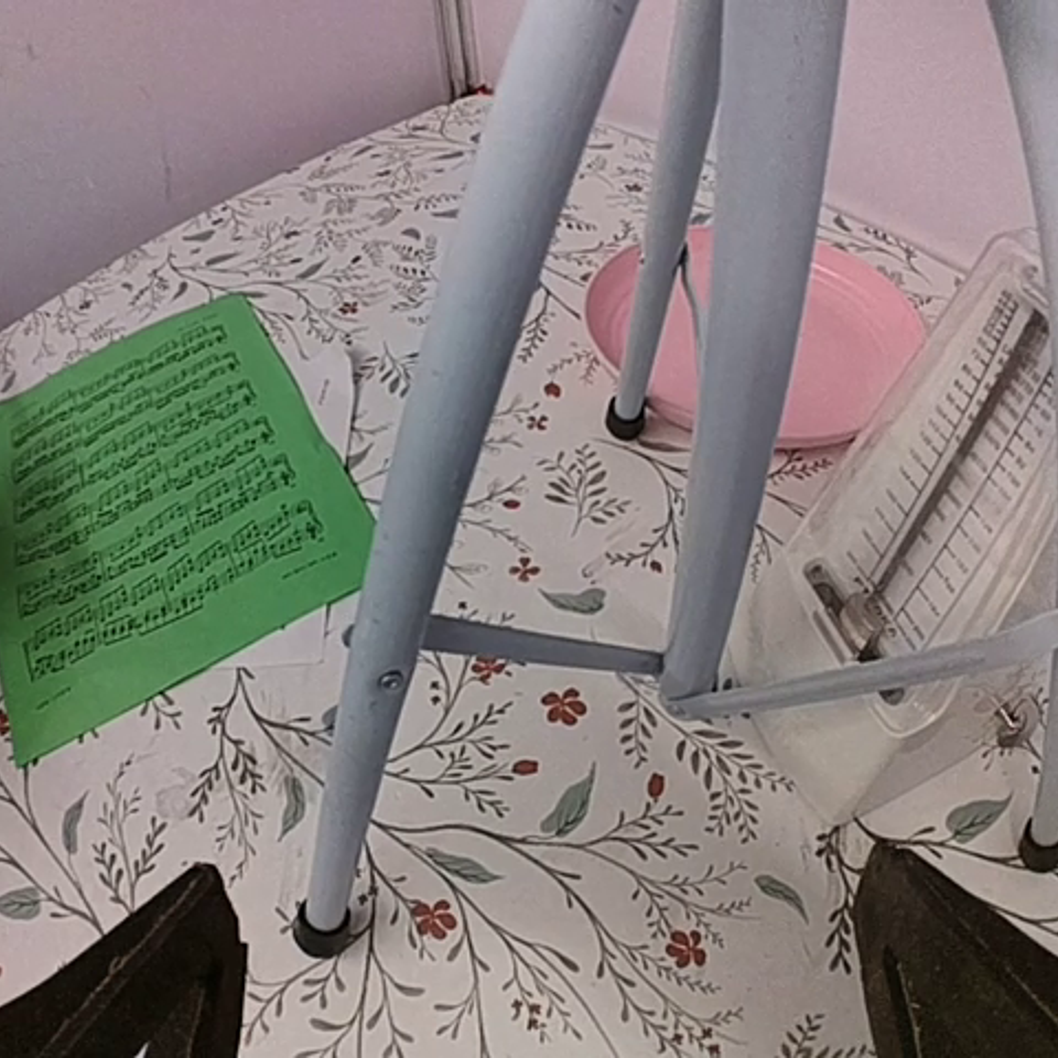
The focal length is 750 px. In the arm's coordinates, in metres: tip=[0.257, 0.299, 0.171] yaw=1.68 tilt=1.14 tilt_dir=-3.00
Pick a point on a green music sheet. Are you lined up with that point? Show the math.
Green music sheet: at (177, 512)
Going straight down, the gripper lands at: (584, 993)
Gap right in the image ≈ -0.202 m
Gap up in the image ≈ 0.221 m
Image right, in the arm's axes = (cos(yaw), sin(yaw)) = (cos(1.68), sin(1.68)) = (-0.109, 0.994)
Image up, in the arm's axes = (-sin(yaw), cos(yaw)) = (-0.994, -0.109)
Move = gap right × image right + gap up × image up = -0.202 × (-0.109, 0.994) + 0.221 × (-0.994, -0.109) = (-0.198, -0.225) m
New position = tip + move = (0.257, 0.299) + (-0.198, -0.225) = (0.059, 0.074) m
Distance to move = √((-0.198)² + (-0.225)²) = 0.300 m
Lined up (within 0.02 m)? 0.300 ≥ 0.02, so no
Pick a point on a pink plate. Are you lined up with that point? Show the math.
Pink plate: at (862, 331)
Going straight down, the gripper lands at: (584, 993)
Gap right in the image ≈ 0.180 m
Gap up in the image ≈ 0.322 m
Image right, in the arm's axes = (cos(yaw), sin(yaw)) = (cos(1.68), sin(1.68)) = (-0.109, 0.994)
Image up, in the arm's axes = (-sin(yaw), cos(yaw)) = (-0.994, -0.109)
Move = gap right × image right + gap up × image up = 0.180 × (-0.109, 0.994) + 0.322 × (-0.994, -0.109) = (-0.340, 0.144) m
New position = tip + move = (0.257, 0.299) + (-0.340, 0.144) = (-0.083, 0.443) m
Distance to move = √((-0.340)² + 0.144²) = 0.369 m
Lined up (within 0.02 m)? 0.369 ≥ 0.02, so no
